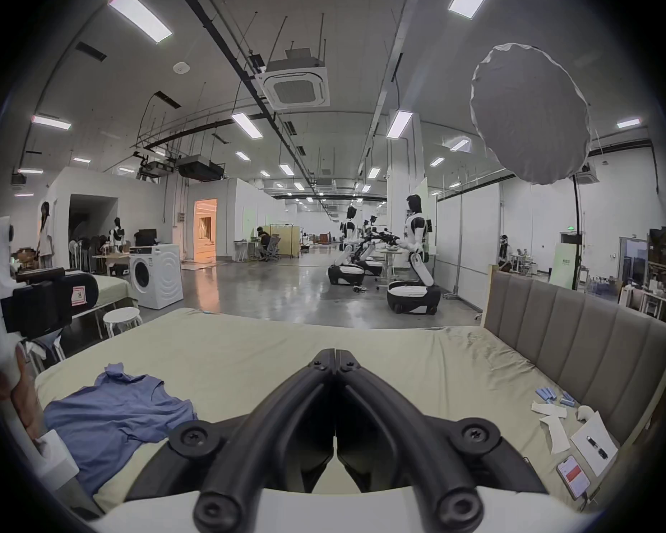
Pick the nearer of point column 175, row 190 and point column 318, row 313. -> point column 318, row 313
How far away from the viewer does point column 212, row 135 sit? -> about 6.50 metres
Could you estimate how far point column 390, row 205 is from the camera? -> about 6.09 metres
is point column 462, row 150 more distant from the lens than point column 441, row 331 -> yes
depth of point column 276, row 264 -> about 6.68 metres
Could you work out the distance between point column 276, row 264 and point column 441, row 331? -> about 6.21 metres
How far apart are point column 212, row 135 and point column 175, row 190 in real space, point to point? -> about 2.88 metres
